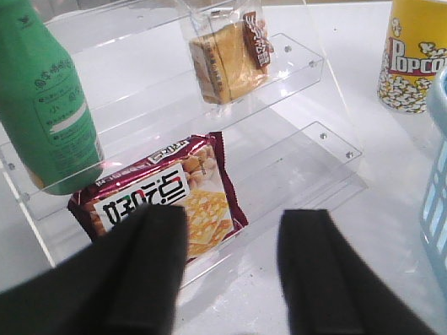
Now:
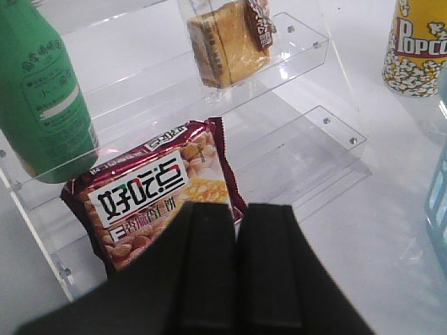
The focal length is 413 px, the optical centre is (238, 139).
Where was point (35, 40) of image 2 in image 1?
[47, 59]
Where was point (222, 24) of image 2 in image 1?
[222, 45]
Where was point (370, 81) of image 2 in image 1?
[366, 98]
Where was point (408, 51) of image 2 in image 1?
[401, 69]
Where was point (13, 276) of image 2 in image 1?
hidden
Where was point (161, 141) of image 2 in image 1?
[164, 154]
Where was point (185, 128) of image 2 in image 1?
[186, 142]
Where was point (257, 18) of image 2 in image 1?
[255, 39]
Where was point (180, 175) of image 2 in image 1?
[182, 187]
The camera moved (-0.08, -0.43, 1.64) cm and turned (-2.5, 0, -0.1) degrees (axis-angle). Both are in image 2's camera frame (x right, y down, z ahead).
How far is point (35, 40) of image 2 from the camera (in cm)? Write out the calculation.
In image 1: (47, 59)
Lens distortion: small
Without the rotation = (47, 59) rotated by (2.5, 0, 0.1) degrees = (45, 40)
Disparity in x = 45 - 35 = 10 px
Pixels from centre = 45 - 238 = -193 px
Depth = (focal length · move right - pixels from centre · move ahead) / disparity = (413 · (-0.08) - (-193) · 1.64) / 10 = (-33.04 - (-316.52)) / 10 = 283.48 / 10 = 28.3 cm
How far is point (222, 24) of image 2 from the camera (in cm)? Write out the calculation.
In image 1: (222, 45)
Lens distortion: small
Without the rotation = (222, 45) rotated by (2.5, 0, 0.1) degrees = (222, 26)
Disparity in y = 26 - 24 = 2 px, too small to triangulate
Depth by eye ≈ 39.6 cm
